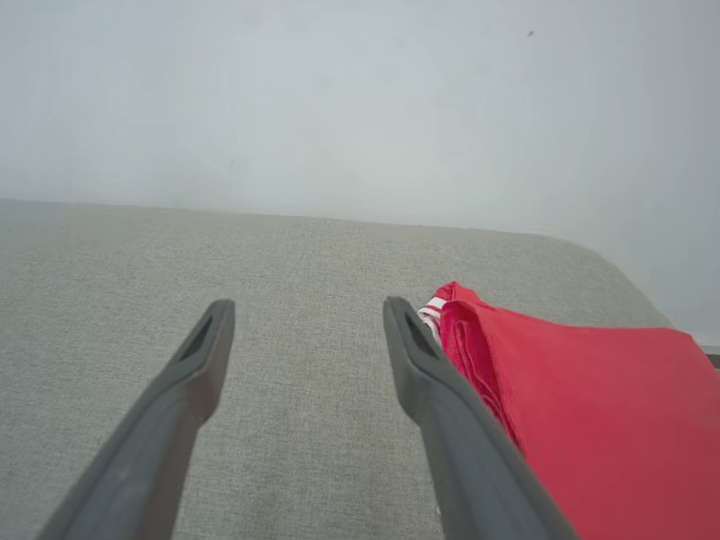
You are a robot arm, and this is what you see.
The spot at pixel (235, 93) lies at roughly 0.52 m from the camera.
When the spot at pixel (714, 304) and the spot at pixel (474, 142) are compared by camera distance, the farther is the spot at pixel (714, 304).
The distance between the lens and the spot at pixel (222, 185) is 0.59 m.
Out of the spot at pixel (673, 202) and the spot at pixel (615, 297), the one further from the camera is the spot at pixel (673, 202).
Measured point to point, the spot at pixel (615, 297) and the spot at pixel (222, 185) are 0.53 m apart.
